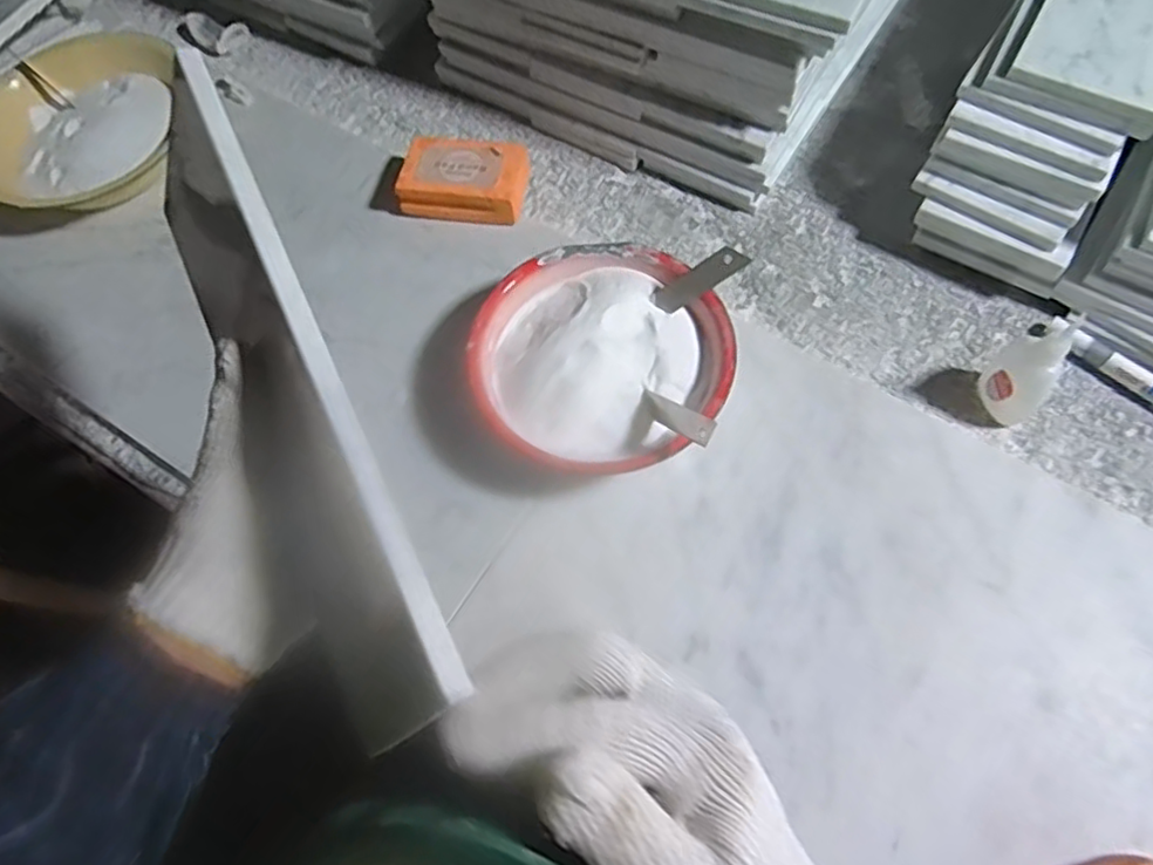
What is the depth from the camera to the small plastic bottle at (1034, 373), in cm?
46.3
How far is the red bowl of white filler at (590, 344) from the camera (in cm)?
49.5
